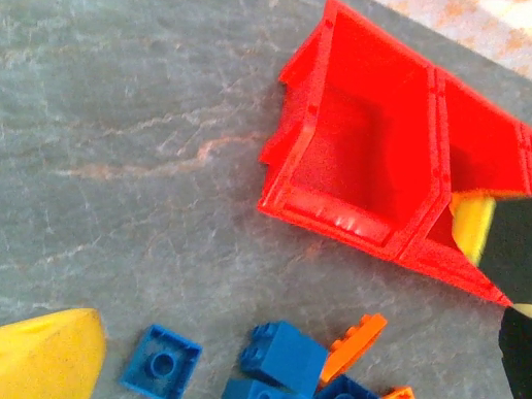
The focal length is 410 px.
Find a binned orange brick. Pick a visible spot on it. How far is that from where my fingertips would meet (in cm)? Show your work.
Where the fingertips would meet: at (299, 327), depth ≈ 9.4 cm
Binned orange brick: at (345, 351), depth ≈ 26.6 cm
Forward = object depth − fingertip depth = 26.6 − 9.4 = 17.2 cm
Right of the fingertips ≈ 3.3 cm
Down from the fingertips ≈ 8.0 cm
Straight-line distance = √(forward² + right² + down²) = √(17.2² + 3.3² + 8.0²) = 19.3 cm
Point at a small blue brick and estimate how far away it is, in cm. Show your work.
Pixel: (281, 357)
Edges: (252, 341), (320, 372)
Size in the image = √((320 − 252)² + (372 − 341)²) = 75 px
Real size ≈ 4.6 cm
Depth = focal length × real size / size in the image = 410 × 4.6 / 75 = 25.1 cm
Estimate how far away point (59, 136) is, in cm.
25.6
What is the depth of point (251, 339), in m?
0.266
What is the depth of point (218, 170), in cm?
30.5
